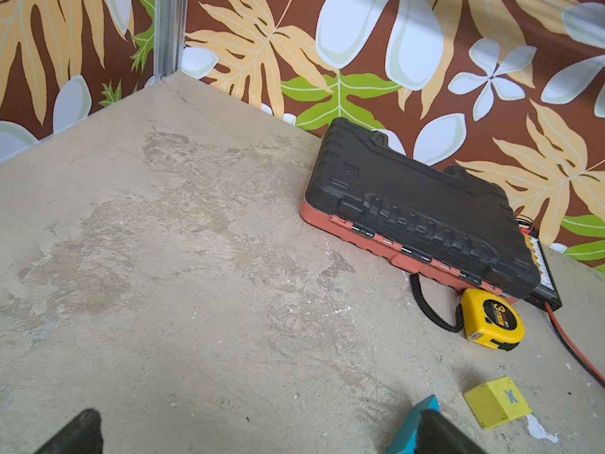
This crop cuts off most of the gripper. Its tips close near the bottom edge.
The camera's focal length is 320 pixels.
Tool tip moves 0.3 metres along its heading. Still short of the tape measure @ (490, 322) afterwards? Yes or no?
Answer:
no
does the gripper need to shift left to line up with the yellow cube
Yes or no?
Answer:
no
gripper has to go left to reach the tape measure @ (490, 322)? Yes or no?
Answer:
no
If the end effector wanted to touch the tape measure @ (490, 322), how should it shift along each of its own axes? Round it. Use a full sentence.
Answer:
Measured from the fingertips in the tool frame, the tape measure @ (490, 322) lies 0.24 metres right, 0.12 metres down and 0.19 metres forward.
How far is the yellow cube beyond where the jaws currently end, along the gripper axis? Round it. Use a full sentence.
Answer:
For the fingertips to be even with the yellow cube, the arm must advance 0.12 metres.
